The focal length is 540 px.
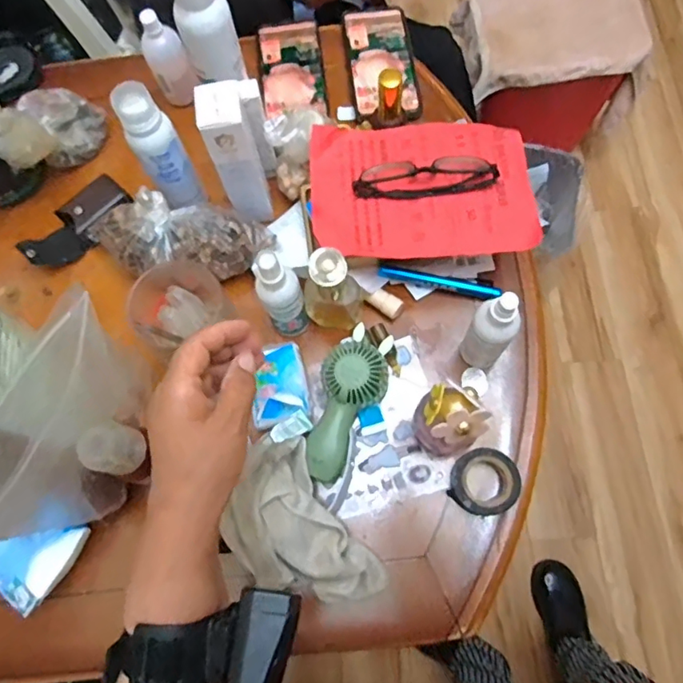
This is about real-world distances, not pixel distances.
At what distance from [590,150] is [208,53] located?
1211mm

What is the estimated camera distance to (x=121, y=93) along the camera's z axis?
0.456 metres

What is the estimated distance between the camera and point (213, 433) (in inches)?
12.90

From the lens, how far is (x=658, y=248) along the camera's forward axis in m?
1.345

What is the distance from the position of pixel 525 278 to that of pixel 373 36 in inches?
13.98

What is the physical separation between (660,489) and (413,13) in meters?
1.437

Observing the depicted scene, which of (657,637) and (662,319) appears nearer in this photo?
(657,637)

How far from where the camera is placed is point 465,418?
432 millimetres

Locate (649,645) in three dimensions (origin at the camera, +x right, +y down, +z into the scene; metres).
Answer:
(0.607, 0.599, 1.057)

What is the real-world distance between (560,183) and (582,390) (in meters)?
0.467

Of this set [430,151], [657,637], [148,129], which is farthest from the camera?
[657,637]

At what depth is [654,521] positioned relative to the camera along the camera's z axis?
114.4 cm

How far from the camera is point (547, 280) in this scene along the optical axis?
4.428ft

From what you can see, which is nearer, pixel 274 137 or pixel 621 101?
pixel 274 137

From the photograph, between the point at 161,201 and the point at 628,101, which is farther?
the point at 628,101

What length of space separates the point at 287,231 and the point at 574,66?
848 millimetres

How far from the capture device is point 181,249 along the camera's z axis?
1.660 feet

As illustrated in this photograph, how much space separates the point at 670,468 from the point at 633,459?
8.0 centimetres

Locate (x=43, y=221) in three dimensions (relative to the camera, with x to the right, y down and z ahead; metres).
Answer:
(-0.349, -0.141, 0.629)

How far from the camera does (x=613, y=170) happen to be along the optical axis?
1405 mm

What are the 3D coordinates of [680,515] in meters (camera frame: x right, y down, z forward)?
(0.721, 0.370, 1.142)

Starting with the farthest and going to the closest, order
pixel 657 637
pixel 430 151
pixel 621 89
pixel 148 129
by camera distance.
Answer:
pixel 621 89, pixel 657 637, pixel 430 151, pixel 148 129

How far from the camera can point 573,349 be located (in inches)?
50.03
